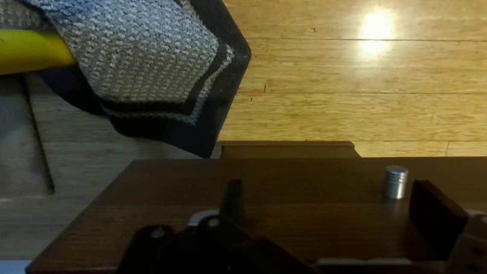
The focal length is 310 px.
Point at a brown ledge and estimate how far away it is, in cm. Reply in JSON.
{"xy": [287, 151], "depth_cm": 81.6}
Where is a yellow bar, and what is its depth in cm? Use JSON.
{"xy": [30, 52], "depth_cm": 51.7}
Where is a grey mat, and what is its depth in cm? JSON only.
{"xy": [142, 51], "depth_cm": 67.8}
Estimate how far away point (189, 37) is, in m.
0.707
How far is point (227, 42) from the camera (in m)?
0.758
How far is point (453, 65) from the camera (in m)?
0.819
